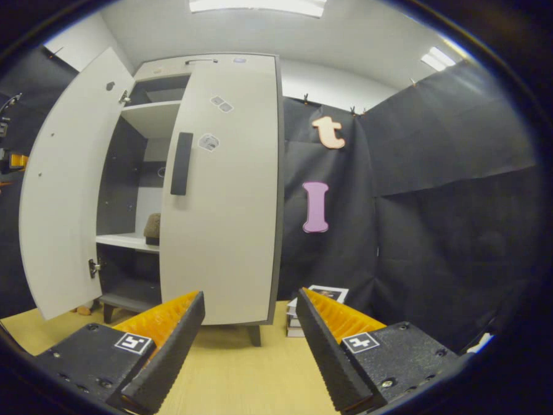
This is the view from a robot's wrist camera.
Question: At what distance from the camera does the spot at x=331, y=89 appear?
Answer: 127.6 centimeters.

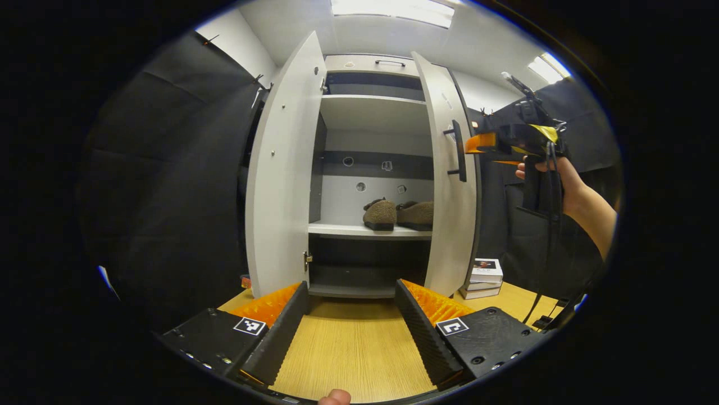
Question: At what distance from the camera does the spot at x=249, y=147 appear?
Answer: 24.2 centimeters.

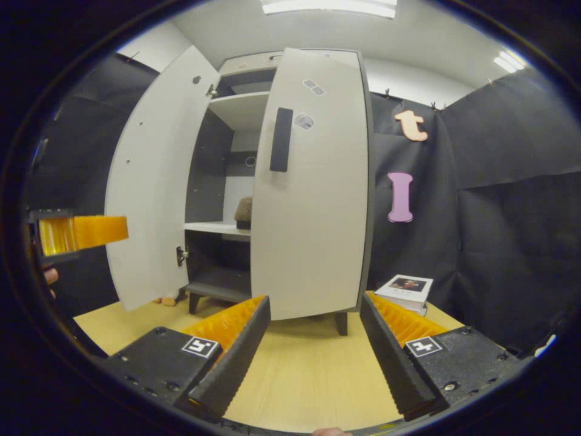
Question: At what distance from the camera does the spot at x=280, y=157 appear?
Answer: 35.8 centimeters.

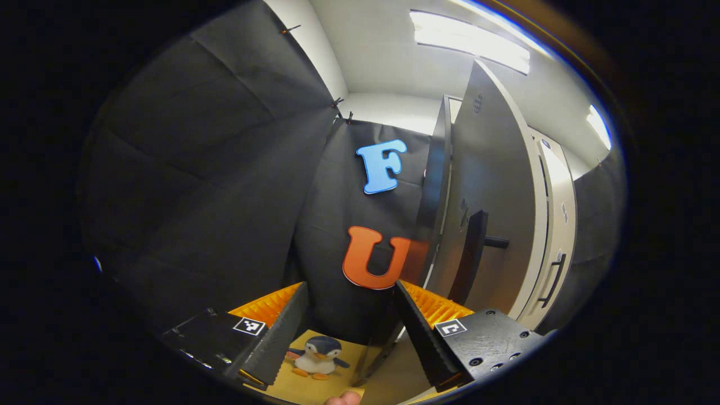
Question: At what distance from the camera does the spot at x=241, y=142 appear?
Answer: 45.1 centimeters.

